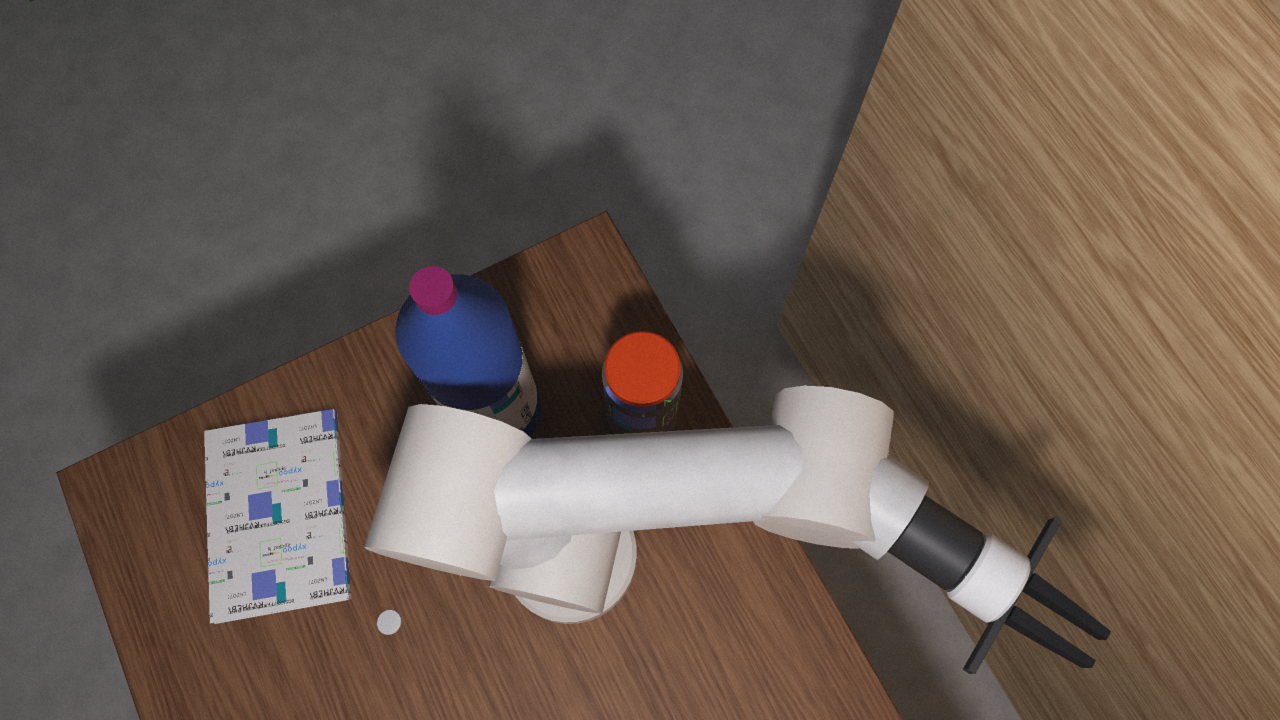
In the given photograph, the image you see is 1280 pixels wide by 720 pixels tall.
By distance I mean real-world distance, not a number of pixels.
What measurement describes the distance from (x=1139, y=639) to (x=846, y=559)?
614 mm

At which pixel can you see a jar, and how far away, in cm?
(642, 384), 78.4 cm

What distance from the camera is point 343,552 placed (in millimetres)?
880

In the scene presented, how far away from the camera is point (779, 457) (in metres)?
0.689

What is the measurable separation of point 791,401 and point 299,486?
0.487 m

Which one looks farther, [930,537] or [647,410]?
[647,410]

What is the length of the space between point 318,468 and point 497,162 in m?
1.153

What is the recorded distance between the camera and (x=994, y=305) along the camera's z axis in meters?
1.056

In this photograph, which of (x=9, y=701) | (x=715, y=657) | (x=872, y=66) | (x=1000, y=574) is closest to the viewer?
(x=1000, y=574)

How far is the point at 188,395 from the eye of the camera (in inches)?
69.98

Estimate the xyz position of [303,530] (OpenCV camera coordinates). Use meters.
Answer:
(-0.318, 0.161, 0.887)

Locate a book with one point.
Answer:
(275, 516)

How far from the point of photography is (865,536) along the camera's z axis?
26.85 inches

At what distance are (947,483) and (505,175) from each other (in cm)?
106.5

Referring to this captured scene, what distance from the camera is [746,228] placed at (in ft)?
6.199

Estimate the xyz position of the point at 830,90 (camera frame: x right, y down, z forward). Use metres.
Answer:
(0.405, -0.573, 1.994)

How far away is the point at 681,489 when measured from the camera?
26.40 inches

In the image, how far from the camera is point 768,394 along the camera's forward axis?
177.7 cm

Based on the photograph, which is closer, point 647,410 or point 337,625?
point 647,410
